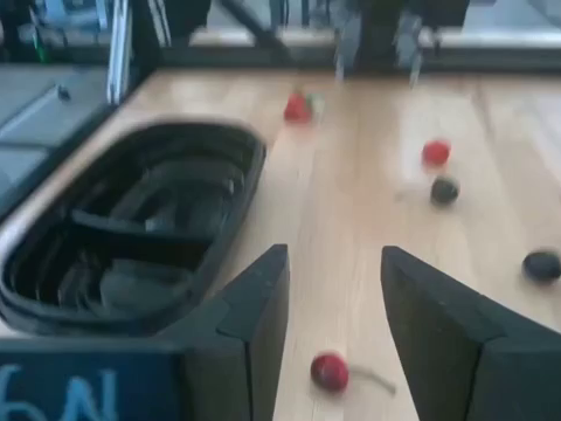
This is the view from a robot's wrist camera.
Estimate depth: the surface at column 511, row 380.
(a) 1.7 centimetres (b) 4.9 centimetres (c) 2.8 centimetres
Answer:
b
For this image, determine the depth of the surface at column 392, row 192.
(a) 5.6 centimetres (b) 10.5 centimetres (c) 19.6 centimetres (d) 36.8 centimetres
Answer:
d
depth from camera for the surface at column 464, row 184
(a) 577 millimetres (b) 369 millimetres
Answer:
b
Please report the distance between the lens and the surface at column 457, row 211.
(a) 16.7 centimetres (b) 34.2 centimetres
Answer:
b
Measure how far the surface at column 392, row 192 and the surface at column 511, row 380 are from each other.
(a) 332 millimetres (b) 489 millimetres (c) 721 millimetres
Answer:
a
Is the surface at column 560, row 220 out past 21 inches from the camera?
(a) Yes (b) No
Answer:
b
